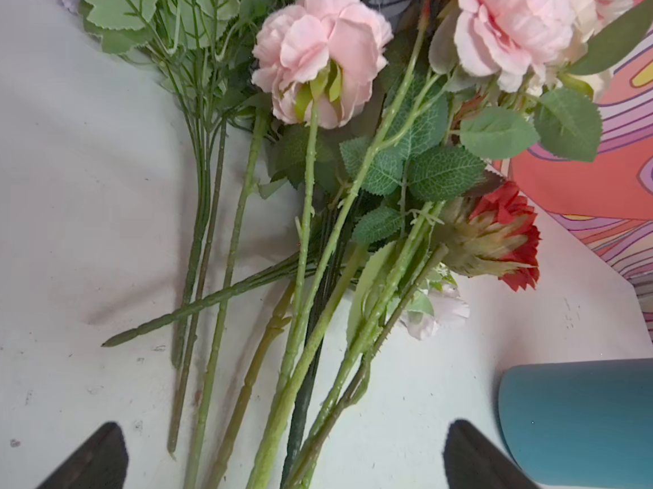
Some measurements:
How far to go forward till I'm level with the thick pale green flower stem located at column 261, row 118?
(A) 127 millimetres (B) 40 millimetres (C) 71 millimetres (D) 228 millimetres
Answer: D
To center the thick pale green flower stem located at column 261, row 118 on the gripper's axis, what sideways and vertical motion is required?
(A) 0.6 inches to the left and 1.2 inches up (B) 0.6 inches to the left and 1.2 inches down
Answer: A
